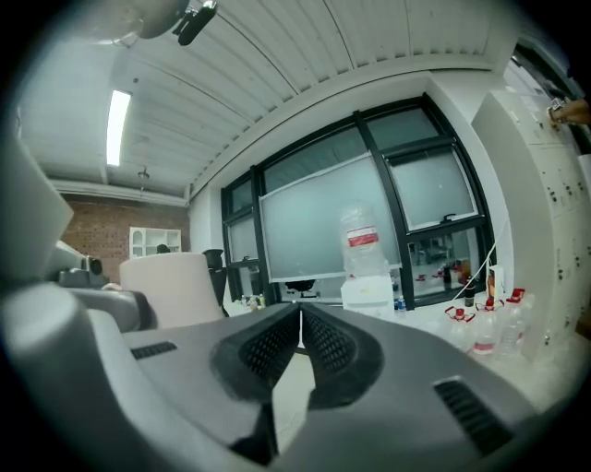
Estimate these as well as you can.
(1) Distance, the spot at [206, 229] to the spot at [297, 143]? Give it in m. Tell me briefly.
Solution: Around 2.08 m.
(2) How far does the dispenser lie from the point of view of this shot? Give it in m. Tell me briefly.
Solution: Approximately 0.78 m.
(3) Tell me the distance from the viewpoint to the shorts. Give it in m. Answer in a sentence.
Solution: I can't spot any shorts.
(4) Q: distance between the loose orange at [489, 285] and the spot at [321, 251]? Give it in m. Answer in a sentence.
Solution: I don't see a loose orange.
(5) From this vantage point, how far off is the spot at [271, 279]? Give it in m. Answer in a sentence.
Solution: The depth is 1.86 m.
